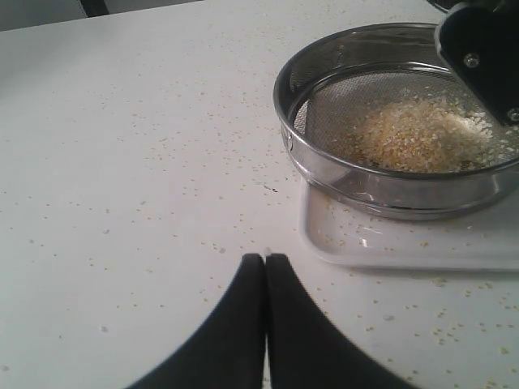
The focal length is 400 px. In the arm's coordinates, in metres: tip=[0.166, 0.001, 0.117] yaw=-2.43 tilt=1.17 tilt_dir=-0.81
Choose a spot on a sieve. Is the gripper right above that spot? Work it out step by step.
Sieve: at (358, 70)
Where the gripper would land: below the picture
Gap right in the picture ≈ 0.085 m
Gap up in the picture ≈ 0.291 m
Picture right, in the arm's axes = (cos(yaw), sin(yaw)) = (cos(-2.43), sin(-2.43)) = (-0.757, -0.653)
Picture up, in the arm's axes = (-sin(yaw), cos(yaw)) = (0.653, -0.757)
Move = gap right * picture right + gap up * picture up = 0.085 * (-0.757, -0.653) + 0.291 * (0.653, -0.757) = (0.126, -0.276) m
Target = tip + move = (0.166, 0.001) + (0.126, -0.276) = (0.292, -0.275) m
Length of the move = sqrt(0.126^2 + (-0.276)^2) = 0.303 m
Lined up (within 0.02 m)? 0.303 >= 0.02, so no
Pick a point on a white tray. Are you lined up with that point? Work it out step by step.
White tray: at (480, 241)
Where the gripper would land: below the picture
Gap right in the picture ≈ 0.130 m
Gap up in the picture ≈ 0.098 m
Picture right, in the arm's axes = (cos(yaw), sin(yaw)) = (cos(-2.43), sin(-2.43)) = (-0.757, -0.653)
Picture up, in the arm's axes = (-sin(yaw), cos(yaw)) = (0.653, -0.757)
Move = gap right * picture right + gap up * picture up = 0.130 * (-0.757, -0.653) + 0.098 * (0.653, -0.757) = (-0.034, -0.159) m
Target = tip + move = (0.166, 0.001) + (-0.034, -0.159) = (0.132, -0.158) m
Length of the move = sqrt((-0.034)^2 + (-0.159)^2) = 0.163 m
Lined up (within 0.02 m)? 0.163 >= 0.02, so no
